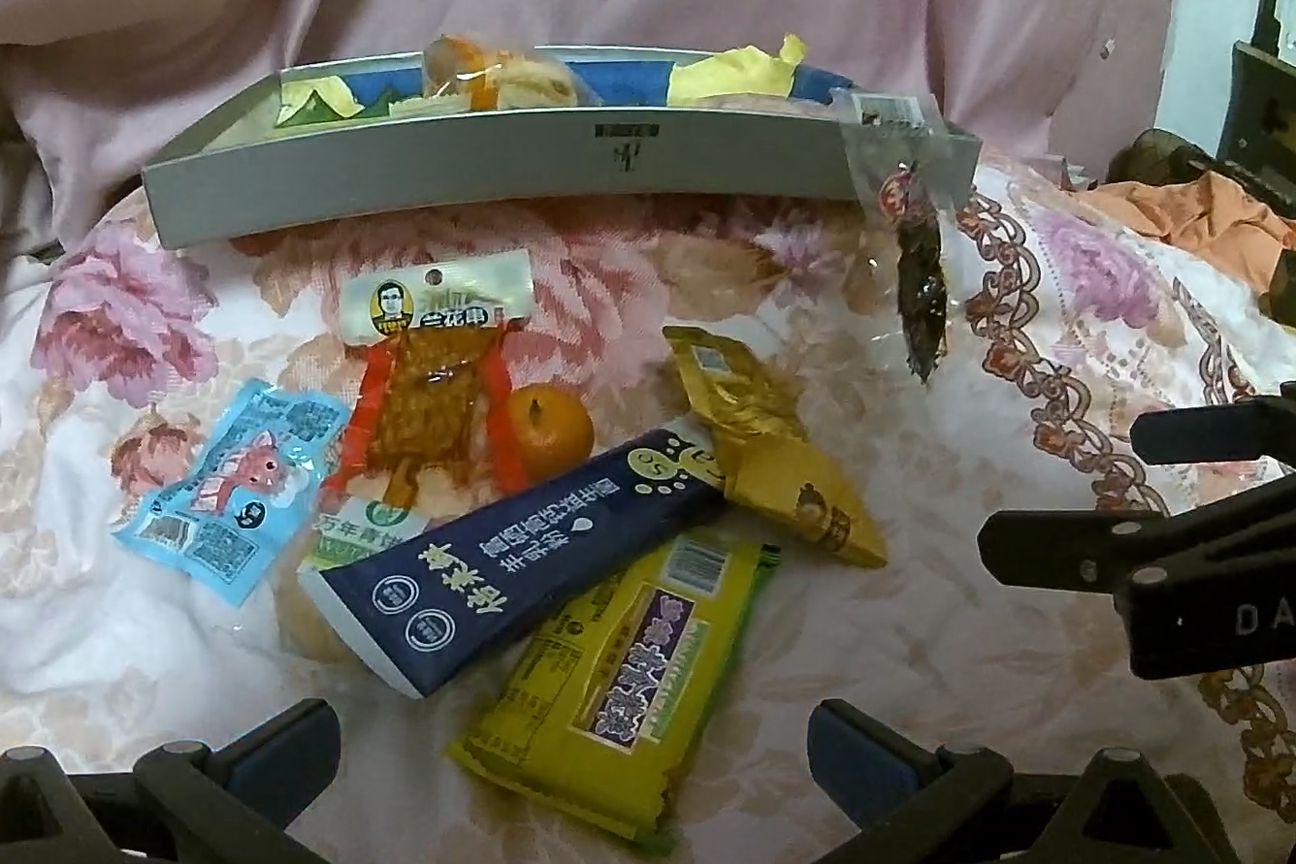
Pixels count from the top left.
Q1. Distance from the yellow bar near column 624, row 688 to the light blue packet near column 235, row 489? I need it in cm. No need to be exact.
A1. Estimated: 15 centimeters.

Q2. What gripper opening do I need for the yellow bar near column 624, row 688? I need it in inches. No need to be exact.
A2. Approximately 2 inches.

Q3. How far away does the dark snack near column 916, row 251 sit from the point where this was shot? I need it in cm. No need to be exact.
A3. Somewhere near 25 centimeters.

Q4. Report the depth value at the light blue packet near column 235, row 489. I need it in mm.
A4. The depth is 229 millimeters.

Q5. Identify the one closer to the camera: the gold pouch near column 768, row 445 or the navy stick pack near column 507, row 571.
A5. The navy stick pack is closer.

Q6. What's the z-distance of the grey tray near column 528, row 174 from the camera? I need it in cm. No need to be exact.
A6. 24 centimeters or so.

